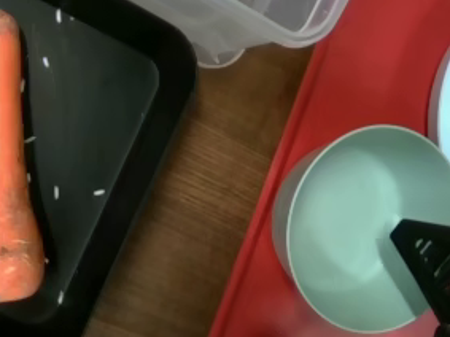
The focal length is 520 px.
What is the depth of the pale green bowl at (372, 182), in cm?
31.0
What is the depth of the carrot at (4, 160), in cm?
26.2
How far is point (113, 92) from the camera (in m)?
0.29
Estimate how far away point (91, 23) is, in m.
0.28
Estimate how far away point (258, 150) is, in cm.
32.2
